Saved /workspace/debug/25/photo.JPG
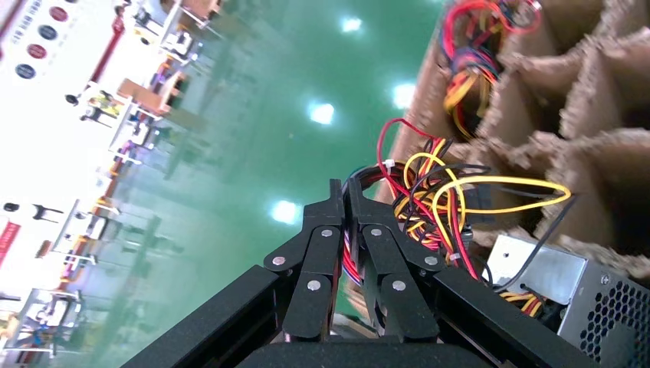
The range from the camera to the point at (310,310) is 86mm.
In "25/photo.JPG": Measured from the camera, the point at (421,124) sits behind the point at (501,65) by 57mm.
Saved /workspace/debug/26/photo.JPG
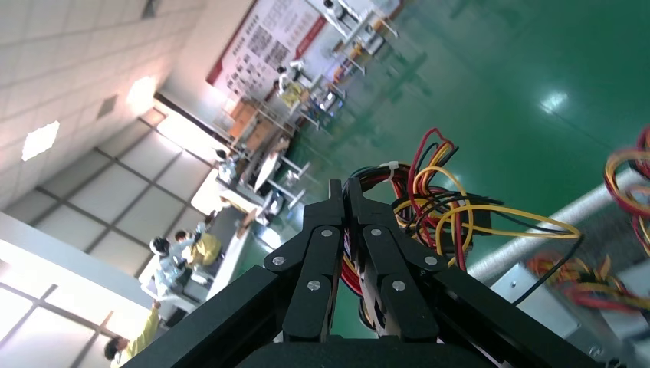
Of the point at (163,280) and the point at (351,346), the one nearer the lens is the point at (351,346).
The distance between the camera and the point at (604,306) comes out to 375mm.
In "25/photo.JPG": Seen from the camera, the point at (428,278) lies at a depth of 104mm.
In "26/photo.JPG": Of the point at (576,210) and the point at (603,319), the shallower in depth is the point at (603,319).
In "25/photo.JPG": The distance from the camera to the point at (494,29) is 355mm.
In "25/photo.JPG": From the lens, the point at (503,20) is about 339mm away.
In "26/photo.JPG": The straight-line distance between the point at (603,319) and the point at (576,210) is 240mm.
